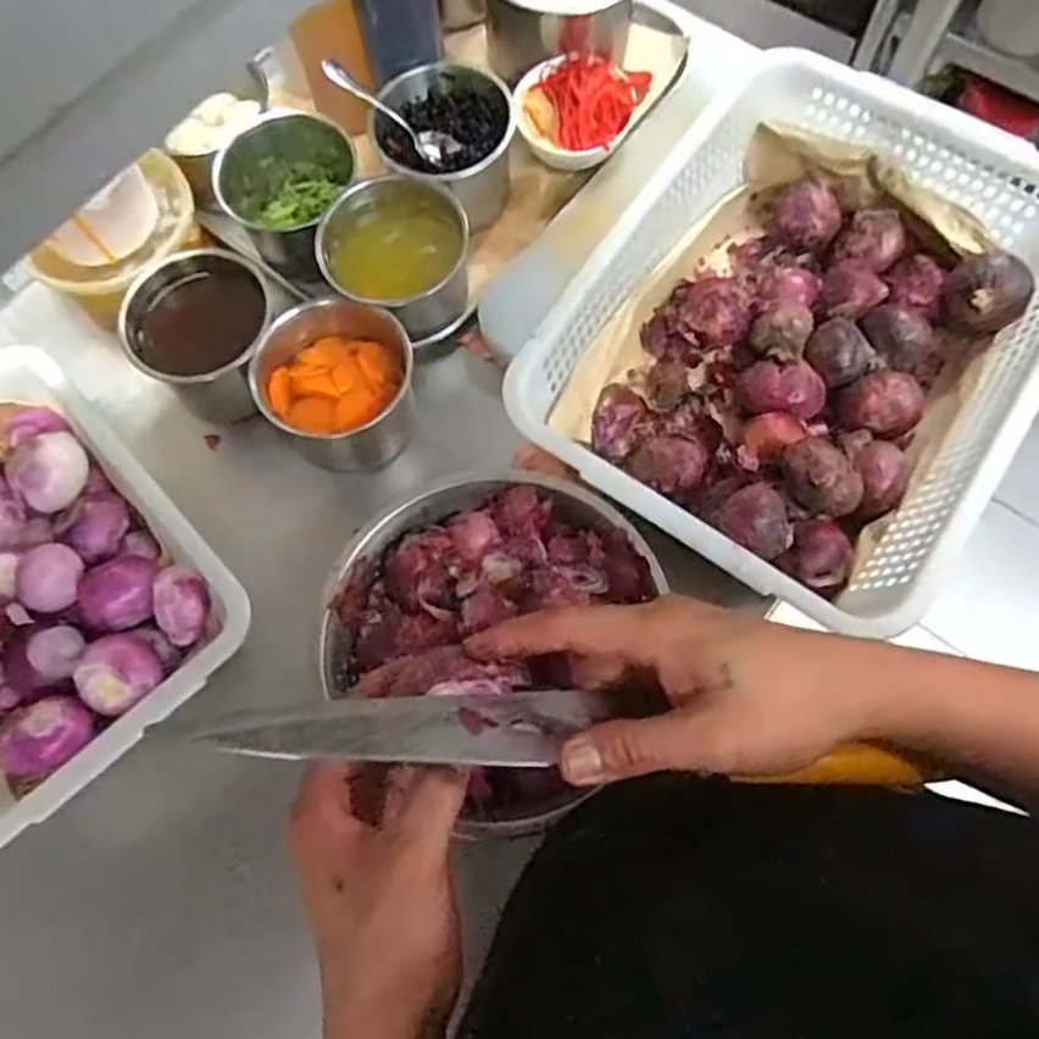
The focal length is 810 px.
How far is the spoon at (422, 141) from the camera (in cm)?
69.5
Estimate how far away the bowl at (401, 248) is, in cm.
67.8
